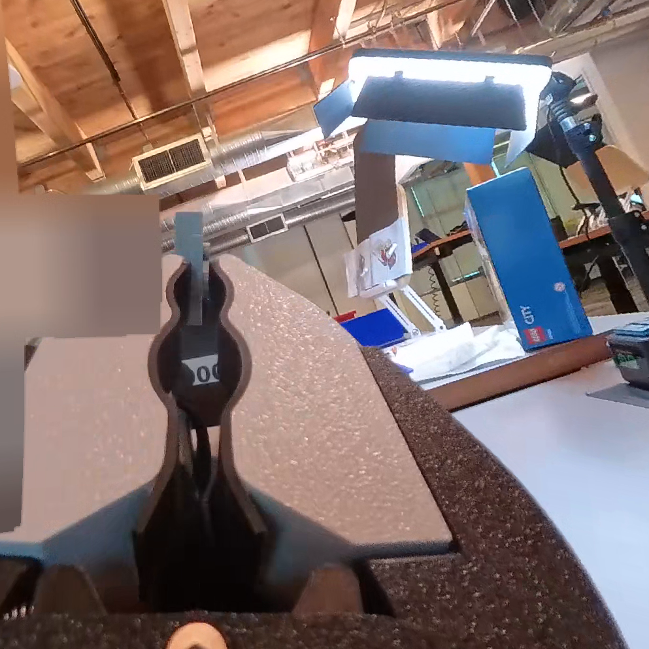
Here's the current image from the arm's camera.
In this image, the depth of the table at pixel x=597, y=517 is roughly 0.35 metres.
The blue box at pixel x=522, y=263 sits 0.74 metres from the camera.
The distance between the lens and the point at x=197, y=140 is 4.64 metres.
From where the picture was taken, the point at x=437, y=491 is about 0.08 metres away.
